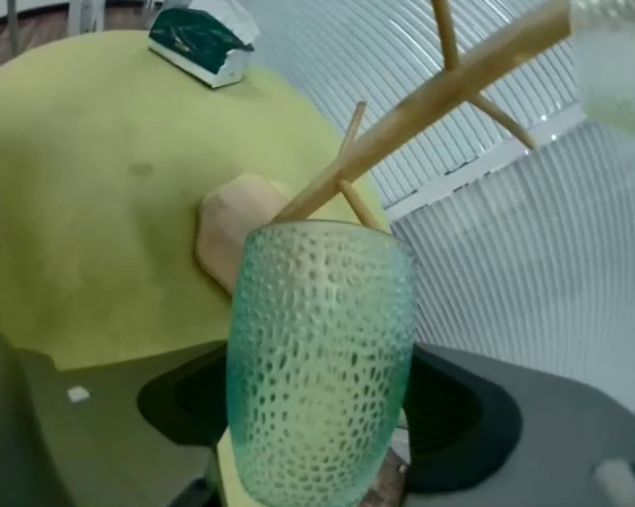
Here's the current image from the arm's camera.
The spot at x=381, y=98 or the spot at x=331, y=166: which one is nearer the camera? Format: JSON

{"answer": "spot at x=331, y=166"}

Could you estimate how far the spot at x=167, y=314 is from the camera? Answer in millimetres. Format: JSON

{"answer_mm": 127}

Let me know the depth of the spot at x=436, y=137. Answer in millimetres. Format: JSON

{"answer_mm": 345}

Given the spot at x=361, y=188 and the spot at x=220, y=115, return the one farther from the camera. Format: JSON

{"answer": "spot at x=361, y=188"}

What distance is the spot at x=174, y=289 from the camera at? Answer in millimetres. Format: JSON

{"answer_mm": 135}

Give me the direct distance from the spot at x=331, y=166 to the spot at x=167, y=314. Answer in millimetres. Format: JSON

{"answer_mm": 160}

